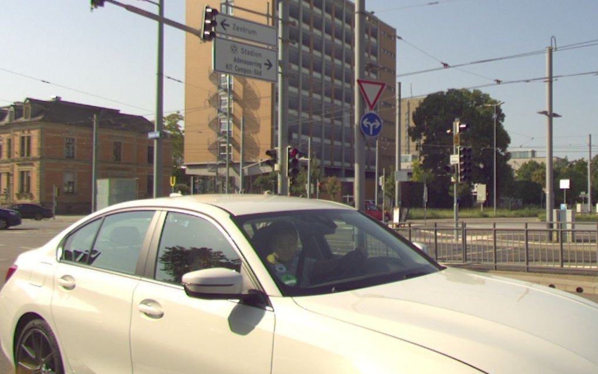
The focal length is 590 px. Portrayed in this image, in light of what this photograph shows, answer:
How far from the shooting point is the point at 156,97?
21860 mm

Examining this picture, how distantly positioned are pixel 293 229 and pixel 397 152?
26.8 metres

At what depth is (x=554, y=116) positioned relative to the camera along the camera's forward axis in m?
21.4

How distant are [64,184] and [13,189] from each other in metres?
5.78

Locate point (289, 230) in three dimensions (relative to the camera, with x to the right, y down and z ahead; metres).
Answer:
(-0.06, 0.30, 4.24)

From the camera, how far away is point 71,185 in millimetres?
77324

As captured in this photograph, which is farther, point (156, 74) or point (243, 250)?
point (156, 74)

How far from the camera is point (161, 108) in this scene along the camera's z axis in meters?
22.0

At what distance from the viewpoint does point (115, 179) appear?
81.0 m

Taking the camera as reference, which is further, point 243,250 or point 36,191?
point 36,191

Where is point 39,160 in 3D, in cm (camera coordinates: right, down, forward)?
(-3012, -304, 7362)

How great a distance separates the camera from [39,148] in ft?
242

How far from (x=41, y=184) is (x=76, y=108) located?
1213 cm

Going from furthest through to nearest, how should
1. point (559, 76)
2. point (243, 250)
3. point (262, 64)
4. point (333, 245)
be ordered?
point (559, 76), point (262, 64), point (243, 250), point (333, 245)

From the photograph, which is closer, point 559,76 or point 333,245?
point 333,245

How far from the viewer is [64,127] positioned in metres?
75.5

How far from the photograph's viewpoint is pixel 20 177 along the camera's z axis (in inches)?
2995

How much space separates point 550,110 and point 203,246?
65.0 feet

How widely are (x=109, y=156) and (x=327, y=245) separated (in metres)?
80.1

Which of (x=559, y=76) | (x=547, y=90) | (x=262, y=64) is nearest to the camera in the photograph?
(x=262, y=64)

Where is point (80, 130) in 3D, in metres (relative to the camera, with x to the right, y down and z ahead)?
(-26.88, -6.87, 77.61)

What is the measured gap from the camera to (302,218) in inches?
179

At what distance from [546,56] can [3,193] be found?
73930 millimetres
